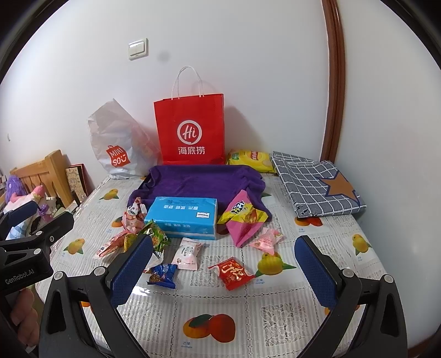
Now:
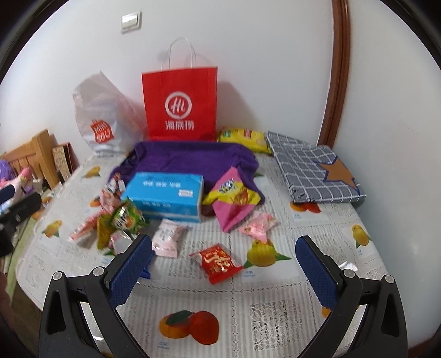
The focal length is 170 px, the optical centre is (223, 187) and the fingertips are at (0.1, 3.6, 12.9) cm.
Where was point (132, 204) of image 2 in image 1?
[156, 225]
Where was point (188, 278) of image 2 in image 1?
[207, 286]
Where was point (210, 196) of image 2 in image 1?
[224, 217]
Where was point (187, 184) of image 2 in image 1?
[203, 207]
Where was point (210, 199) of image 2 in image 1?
[224, 219]
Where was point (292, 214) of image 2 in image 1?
[296, 229]
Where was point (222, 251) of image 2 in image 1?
[236, 263]
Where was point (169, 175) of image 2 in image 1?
[186, 198]
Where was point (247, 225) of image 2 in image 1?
[257, 240]
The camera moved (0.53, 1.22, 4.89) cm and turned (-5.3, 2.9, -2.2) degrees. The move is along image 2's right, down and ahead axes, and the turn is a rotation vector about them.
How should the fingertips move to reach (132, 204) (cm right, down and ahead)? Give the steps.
Match in image 1: (156, 225)
Lens distortion: too large to triangulate
Estimated depth ≈ 26.1 cm
Right of the camera ≈ -15.7 cm
Down from the camera ≈ 2.9 cm
From the fingertips = (right, down, depth) − fingertips = (-15.7, 2.9, 26.1) − (0.1, 3.6, 12.9) = (-15.8, -0.7, 13.2) cm
Between the fingers? no
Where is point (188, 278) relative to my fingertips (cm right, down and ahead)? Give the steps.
Match in image 1: (207, 286)
Lens distortion: too large to triangulate
Estimated depth ≈ 22.8 cm
Right of the camera ≈ -5.4 cm
Down from the camera ≈ 13.7 cm
From the fingertips = (right, down, depth) − fingertips = (-5.4, 13.7, 22.8) − (0.1, 3.6, 12.9) = (-5.5, 10.1, 9.9) cm
Between the fingers? no
